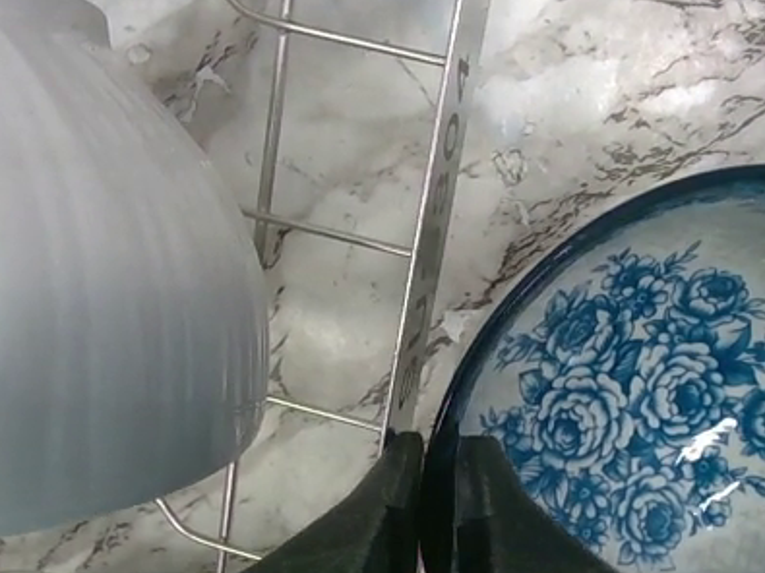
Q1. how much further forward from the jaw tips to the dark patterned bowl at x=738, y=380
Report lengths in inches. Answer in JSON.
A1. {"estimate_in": 0.7}

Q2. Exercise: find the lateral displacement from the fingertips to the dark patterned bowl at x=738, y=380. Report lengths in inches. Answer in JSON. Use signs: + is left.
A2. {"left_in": -2.5}

